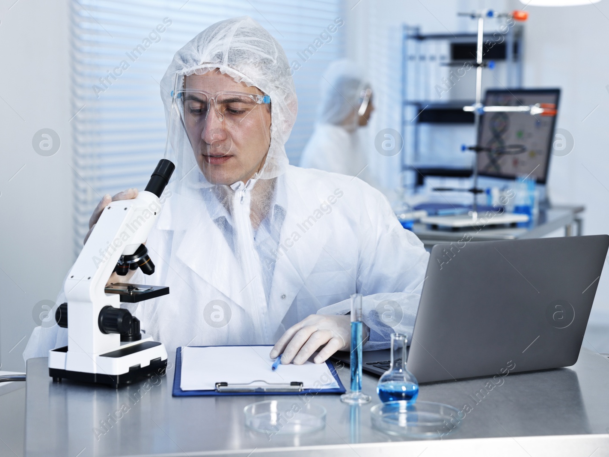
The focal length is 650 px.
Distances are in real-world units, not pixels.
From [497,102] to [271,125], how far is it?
6.88 ft

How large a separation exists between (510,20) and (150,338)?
3836 mm

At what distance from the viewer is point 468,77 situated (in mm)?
4619

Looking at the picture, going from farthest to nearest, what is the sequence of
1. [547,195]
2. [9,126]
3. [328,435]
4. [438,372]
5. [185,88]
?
[547,195] > [9,126] > [185,88] > [438,372] > [328,435]

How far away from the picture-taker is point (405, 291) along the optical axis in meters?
1.36

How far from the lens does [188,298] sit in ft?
4.84

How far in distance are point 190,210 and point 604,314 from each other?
360 centimetres

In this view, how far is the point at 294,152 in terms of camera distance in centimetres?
413

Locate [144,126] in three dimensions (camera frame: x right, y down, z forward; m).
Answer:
(-0.72, -0.46, 2.93)

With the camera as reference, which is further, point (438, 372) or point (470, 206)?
point (470, 206)

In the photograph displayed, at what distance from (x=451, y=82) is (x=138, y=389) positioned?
4.12m

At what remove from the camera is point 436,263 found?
91 cm

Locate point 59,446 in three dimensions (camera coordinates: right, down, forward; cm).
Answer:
(-28, 25, 75)

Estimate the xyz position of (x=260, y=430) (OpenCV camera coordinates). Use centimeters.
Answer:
(-5, 24, 79)

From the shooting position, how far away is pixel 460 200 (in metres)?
3.42

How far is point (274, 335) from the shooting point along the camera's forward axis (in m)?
1.48

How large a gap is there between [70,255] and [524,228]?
1859 millimetres

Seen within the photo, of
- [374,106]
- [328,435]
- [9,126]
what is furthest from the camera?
[374,106]

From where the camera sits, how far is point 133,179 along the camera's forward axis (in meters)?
2.93

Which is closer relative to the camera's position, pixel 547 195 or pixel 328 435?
pixel 328 435

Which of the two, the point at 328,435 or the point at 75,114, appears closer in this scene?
the point at 328,435

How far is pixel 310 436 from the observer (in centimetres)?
77

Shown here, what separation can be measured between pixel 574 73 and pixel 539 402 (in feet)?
12.7
